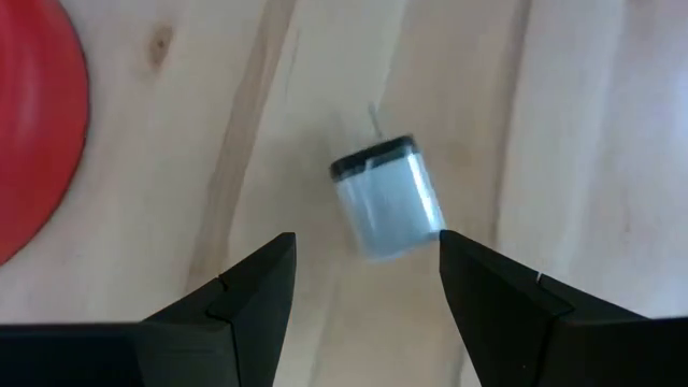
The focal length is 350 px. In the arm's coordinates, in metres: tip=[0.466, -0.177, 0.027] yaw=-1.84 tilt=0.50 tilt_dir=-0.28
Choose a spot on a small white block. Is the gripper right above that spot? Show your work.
Small white block: pixel (387, 204)
Going straight down, the gripper lands at: (374, 250)
Offset right in the image ≈ 0.003 m
Offset up in the image ≈ 0.014 m
Image right, in the arm's axes = (cos(yaw), sin(yaw)) = (cos(-1.84), sin(-1.84)) = (-0.266, -0.964)
Image up, in the arm's axes = (-sin(yaw), cos(yaw)) = (0.964, -0.266)
Move = offset right × image right + offset up × image up = 0.003 × (-0.266, -0.964) + 0.014 × (0.964, -0.266) = (0.013, -0.007) m
Target = tip + move = (0.466, -0.177) + (0.013, -0.007) = (0.479, -0.184) m
Distance to move = √(0.013² + (-0.007)²) = 0.015 m
Lined up (within 0.02 m)? 0.015 < 0.02, so yes
